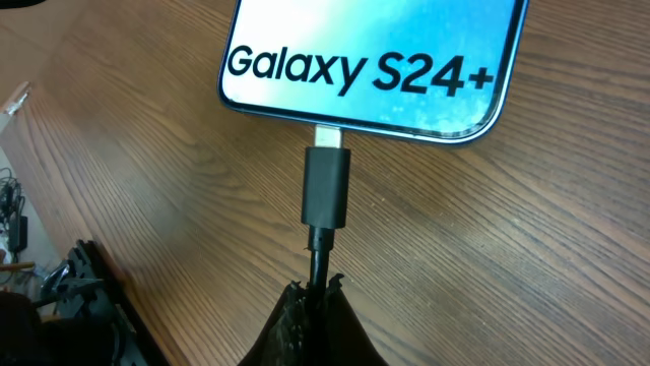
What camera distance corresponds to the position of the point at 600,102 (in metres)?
0.264

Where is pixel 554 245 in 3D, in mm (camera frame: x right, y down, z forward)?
(179, 49, 251)

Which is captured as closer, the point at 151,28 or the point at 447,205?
the point at 447,205

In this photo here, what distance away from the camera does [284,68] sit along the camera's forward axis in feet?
0.277

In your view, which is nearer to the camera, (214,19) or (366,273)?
(366,273)

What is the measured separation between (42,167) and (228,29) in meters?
0.410

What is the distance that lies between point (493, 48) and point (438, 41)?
0.011 metres

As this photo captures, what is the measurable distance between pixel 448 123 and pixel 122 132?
21.35 inches

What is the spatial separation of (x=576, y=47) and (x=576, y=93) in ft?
0.143

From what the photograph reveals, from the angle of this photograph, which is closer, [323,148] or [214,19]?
[323,148]

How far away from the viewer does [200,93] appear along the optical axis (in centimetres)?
44.9

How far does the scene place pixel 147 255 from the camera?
0.413 meters

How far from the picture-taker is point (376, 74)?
0.075 meters

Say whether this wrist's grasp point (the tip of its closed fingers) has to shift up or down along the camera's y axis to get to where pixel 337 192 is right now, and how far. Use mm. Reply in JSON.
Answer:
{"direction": "up", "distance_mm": 32}

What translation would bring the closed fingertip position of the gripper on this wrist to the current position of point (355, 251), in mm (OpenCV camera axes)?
(32, 31, 215)

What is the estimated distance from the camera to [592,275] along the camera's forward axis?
238 millimetres

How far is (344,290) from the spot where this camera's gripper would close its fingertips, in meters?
0.221

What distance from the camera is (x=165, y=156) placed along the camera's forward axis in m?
0.445

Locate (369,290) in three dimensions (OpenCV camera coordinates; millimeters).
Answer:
(42, 98, 297)

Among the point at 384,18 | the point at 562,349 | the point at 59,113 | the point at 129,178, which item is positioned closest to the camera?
the point at 384,18

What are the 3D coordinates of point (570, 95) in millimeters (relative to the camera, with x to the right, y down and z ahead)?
(208, -72, 273)

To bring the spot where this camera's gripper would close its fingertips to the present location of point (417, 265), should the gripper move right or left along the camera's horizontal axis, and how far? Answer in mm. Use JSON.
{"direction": "right", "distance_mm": 83}

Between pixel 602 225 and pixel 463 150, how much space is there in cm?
11.4

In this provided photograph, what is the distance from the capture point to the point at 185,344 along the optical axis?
35.8 centimetres

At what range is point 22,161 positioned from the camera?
0.594m

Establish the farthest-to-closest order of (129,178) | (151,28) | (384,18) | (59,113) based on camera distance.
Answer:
(59,113), (151,28), (129,178), (384,18)
